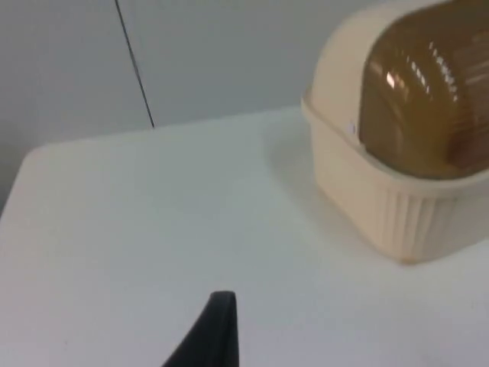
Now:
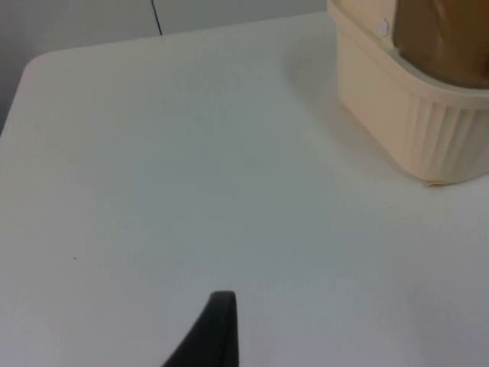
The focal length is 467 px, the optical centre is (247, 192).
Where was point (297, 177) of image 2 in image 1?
[281, 259]
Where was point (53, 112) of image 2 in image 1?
[50, 202]
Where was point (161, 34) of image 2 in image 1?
[153, 127]
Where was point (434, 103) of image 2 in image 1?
[399, 192]
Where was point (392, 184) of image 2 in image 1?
[369, 264]
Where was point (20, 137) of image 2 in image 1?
[18, 227]
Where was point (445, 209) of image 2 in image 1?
[418, 287]
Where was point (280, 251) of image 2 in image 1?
[268, 333]
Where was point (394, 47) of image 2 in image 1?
[360, 143]
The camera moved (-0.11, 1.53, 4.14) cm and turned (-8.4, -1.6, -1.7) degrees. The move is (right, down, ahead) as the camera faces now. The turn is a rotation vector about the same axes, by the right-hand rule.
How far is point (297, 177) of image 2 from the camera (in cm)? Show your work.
Match in image 1: (281, 259)
Lens distortion: small
Corrected for the turn = (281, 259) rotated by (8.4, 1.6, 1.7) degrees = (293, 191)
Shift in y = 191 - 177 = 14 px
Pixels from centre = 191 - 192 = -1 px
Depth = (focal length * move down - pixels from centre * move ahead) / shift = (467 * 1.53 - (-1) * 4.14) / 14 = (714.51 - (-4.14)) / 14 = 718.65 / 14 = 51.3 cm
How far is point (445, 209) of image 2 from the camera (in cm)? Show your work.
Match in image 1: (418, 287)
Lens distortion: small
Corrected for the turn = (418, 287) rotated by (8.4, 1.6, 1.7) degrees = (428, 223)
Shift in x = 428 - 445 = -17 px
Pixels from centre = 428 - 247 = 181 px
Depth = (focal length * move right - pixels from centre * move ahead) / shift = (467 * (-0.11) - 181 * 4.14) / (-17) = (-51.37 - 749.34) / (-17) = -800.71 / (-17) = 47.1 cm
